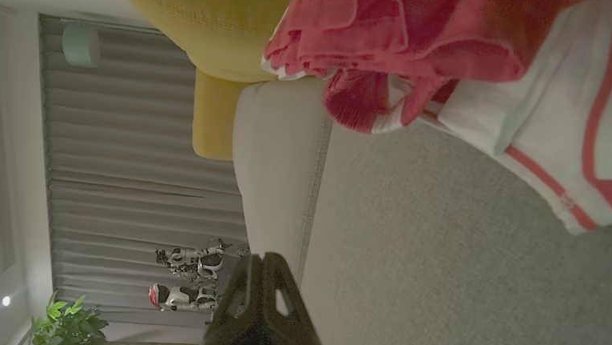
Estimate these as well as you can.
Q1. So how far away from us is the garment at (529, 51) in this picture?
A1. 0.12 m

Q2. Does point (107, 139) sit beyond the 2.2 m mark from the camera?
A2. yep

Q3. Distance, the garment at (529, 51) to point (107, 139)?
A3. 4.07 m

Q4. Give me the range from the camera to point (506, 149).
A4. 0.17 m

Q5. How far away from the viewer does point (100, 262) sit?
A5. 3.87 m

